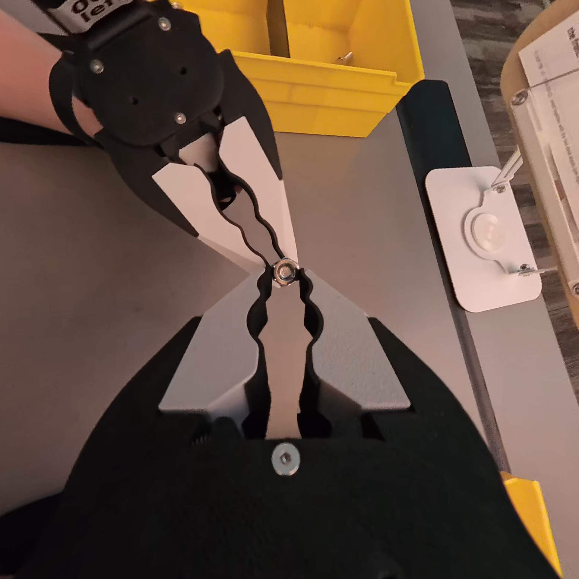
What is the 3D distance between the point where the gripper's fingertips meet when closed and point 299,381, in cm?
18.1

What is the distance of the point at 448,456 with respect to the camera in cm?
5.4

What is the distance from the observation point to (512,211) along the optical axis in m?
0.396

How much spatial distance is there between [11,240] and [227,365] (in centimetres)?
32.5

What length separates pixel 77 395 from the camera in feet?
0.784

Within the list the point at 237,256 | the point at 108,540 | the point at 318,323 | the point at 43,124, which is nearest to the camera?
the point at 108,540

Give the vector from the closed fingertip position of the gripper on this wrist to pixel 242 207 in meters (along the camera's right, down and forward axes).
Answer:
(-0.058, -0.091, 0.154)

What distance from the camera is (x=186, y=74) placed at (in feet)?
0.425

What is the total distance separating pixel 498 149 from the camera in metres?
1.471

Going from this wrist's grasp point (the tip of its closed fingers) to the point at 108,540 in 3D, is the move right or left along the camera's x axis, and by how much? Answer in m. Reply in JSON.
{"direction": "left", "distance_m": 0.028}

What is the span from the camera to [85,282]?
0.257 meters

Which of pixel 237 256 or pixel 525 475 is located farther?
pixel 525 475

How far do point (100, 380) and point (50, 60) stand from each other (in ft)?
0.950

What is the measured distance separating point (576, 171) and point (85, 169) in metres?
0.492

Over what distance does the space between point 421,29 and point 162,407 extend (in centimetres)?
66.4

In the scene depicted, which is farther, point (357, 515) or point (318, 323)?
point (318, 323)

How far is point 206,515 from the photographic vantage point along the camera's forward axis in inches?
1.69

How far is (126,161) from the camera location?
0.443 feet

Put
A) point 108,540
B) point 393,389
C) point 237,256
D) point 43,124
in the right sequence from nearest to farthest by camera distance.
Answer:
point 108,540 < point 393,389 < point 237,256 < point 43,124

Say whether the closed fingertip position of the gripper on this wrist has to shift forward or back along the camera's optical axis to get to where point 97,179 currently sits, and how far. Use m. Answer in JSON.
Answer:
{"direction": "forward", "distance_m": 0.123}

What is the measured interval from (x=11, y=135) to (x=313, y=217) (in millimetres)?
339

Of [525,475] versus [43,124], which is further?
[525,475]

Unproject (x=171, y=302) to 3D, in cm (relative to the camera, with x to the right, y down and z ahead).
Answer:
(-13.2, 1.4, 27.1)

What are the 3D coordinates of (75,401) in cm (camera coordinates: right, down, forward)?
(-21.0, 11.0, 23.8)

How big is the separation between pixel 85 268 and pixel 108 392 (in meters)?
0.131

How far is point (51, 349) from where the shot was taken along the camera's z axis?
0.789 feet

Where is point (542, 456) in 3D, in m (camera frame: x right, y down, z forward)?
(0.353, 0.233, 0.339)
